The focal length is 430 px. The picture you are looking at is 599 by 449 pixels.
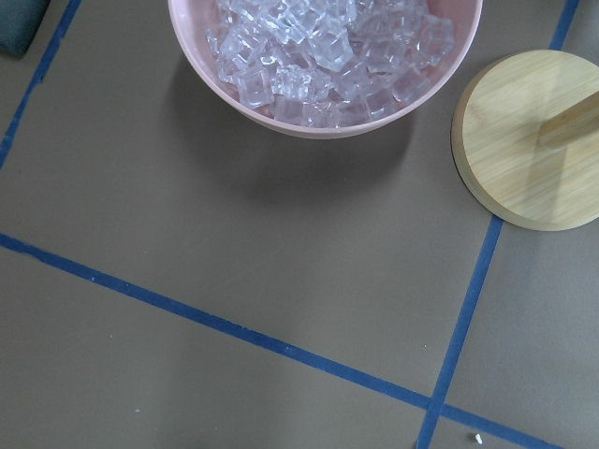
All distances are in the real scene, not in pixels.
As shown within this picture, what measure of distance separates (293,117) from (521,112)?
19.0 cm

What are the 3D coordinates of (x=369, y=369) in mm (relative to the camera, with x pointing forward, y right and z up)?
(336, 53, -114)

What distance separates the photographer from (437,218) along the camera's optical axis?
351 millimetres

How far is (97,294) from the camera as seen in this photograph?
1.124 ft

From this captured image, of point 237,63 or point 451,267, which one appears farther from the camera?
point 451,267

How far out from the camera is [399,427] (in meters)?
0.33

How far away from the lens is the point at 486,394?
1.098 ft

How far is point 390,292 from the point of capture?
34.4cm

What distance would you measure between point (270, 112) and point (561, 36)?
0.876 feet

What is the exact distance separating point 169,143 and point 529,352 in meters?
0.33

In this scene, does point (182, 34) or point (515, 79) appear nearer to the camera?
point (182, 34)

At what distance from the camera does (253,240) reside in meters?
0.35

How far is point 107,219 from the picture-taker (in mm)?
350

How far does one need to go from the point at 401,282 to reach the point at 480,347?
79 millimetres

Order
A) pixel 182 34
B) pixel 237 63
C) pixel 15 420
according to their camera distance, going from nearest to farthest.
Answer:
pixel 182 34
pixel 237 63
pixel 15 420

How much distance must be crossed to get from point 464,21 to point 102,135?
0.942 ft

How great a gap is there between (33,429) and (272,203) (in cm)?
25.4

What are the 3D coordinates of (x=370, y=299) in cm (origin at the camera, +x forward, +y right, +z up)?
(34.3, 5.5, -6.1)

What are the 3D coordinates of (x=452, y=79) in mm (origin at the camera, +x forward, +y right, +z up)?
(365, 128, 121)

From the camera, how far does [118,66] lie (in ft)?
1.20

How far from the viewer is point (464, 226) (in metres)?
0.35

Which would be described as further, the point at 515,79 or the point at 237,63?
the point at 515,79

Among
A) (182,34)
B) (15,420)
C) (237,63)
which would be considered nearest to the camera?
(182,34)
